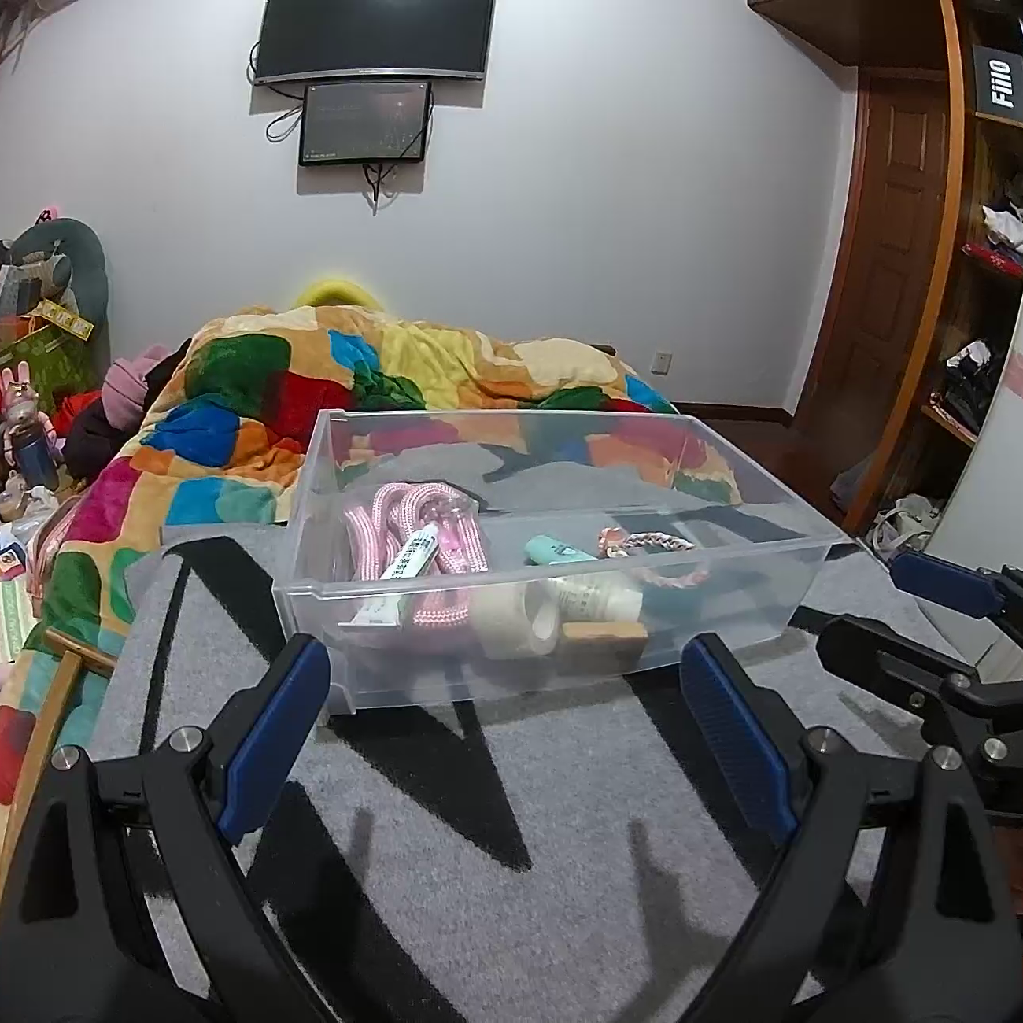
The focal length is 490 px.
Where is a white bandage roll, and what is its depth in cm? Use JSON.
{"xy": [512, 616], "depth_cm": 17.1}
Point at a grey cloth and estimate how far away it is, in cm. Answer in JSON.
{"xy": [543, 854], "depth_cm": 14.0}
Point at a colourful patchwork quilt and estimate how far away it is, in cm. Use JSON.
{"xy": [219, 445], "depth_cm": 53.3}
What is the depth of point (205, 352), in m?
0.58
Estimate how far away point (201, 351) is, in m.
0.58
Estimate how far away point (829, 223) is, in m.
1.66
